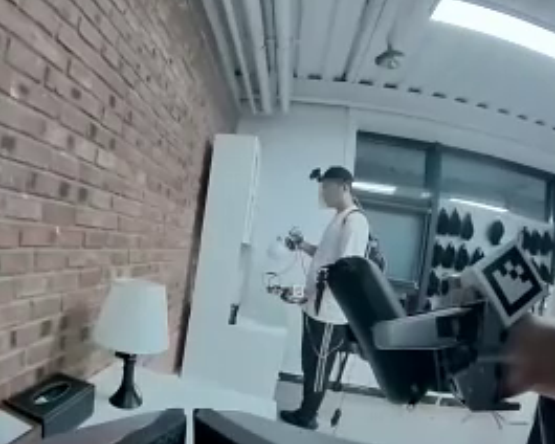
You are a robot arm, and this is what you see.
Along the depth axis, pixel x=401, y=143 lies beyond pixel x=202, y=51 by 1.9 m.
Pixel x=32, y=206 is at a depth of 0.5 m.
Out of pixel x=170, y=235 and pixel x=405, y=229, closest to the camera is pixel x=170, y=235.
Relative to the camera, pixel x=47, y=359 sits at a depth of 0.6 m.
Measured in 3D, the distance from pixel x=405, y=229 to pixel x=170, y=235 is 2.8 m.
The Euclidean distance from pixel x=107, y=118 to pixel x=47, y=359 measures 0.7 m.
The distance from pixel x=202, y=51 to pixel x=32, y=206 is 1.5 m.
